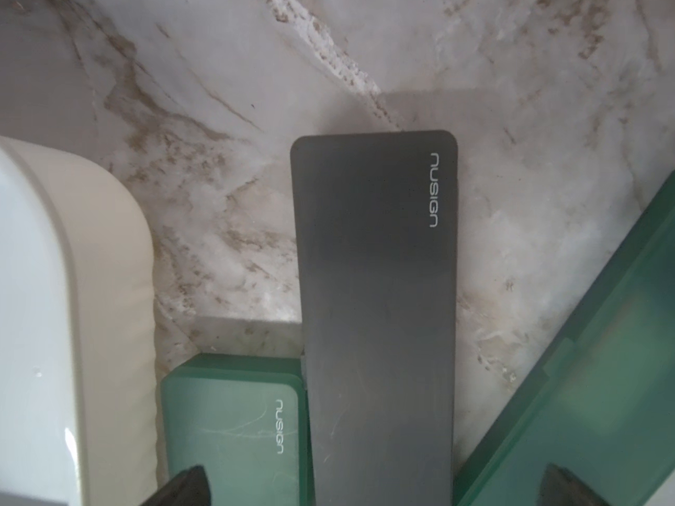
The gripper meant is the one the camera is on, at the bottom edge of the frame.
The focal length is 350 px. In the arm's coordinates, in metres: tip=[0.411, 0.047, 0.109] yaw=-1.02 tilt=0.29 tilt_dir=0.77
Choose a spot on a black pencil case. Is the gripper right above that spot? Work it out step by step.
Black pencil case: at (377, 345)
Where the gripper would land: (388, 374)
Gap right in the image ≈ -0.006 m
Gap up in the image ≈ 0.014 m
Image right, in the arm's axes = (cos(yaw), sin(yaw)) = (cos(-1.02), sin(-1.02)) = (0.523, -0.852)
Image up, in the arm's axes = (-sin(yaw), cos(yaw)) = (0.852, 0.523)
Move = gap right × image right + gap up × image up = -0.006 × (0.523, -0.852) + 0.014 × (0.852, 0.523) = (0.009, 0.012) m
Target = tip + move = (0.411, 0.047) + (0.009, 0.012) = (0.420, 0.059) m
Distance to move = √(0.009² + 0.012²) = 0.015 m
Lined up (within 0.02 m)? 0.015 < 0.02, so yes
